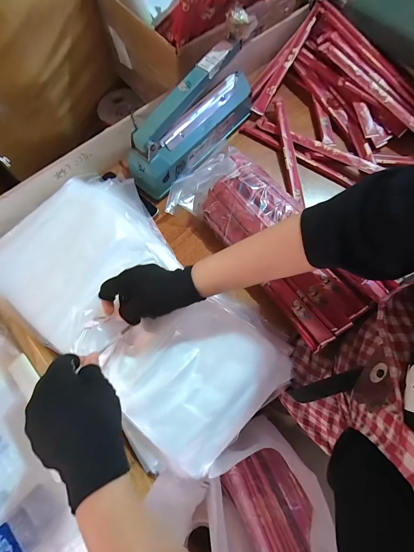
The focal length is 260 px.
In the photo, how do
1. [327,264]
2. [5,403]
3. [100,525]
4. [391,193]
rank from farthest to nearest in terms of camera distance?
[5,403] → [327,264] → [391,193] → [100,525]

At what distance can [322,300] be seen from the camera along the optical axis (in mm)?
403

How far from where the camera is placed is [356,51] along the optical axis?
54.6 centimetres

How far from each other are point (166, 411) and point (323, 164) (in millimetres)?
547

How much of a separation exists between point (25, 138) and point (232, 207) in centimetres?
53.3

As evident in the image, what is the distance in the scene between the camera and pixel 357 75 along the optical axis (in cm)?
54.3

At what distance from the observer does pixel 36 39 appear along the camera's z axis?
490mm

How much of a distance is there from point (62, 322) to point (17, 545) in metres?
0.390

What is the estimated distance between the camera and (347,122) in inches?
22.12

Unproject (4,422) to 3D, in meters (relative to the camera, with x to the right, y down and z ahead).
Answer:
(-0.365, 0.264, 0.468)

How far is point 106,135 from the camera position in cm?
48.3

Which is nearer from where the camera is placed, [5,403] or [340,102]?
[5,403]

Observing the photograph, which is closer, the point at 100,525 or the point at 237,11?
the point at 100,525

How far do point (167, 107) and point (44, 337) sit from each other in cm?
41.2

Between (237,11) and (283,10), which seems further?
(283,10)

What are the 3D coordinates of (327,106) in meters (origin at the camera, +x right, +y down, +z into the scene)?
(0.267, -0.378, 0.577)

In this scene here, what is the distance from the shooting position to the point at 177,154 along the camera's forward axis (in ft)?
1.576

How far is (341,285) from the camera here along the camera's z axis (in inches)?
16.26

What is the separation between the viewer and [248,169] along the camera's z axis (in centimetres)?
46.2

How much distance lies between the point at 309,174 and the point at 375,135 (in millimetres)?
152

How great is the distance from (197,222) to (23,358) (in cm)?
35.8

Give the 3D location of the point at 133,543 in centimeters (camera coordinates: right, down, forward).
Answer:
(-5.5, 20.1, 19.5)

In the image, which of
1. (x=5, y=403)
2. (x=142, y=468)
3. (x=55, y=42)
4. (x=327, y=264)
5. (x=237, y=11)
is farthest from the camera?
(x=55, y=42)
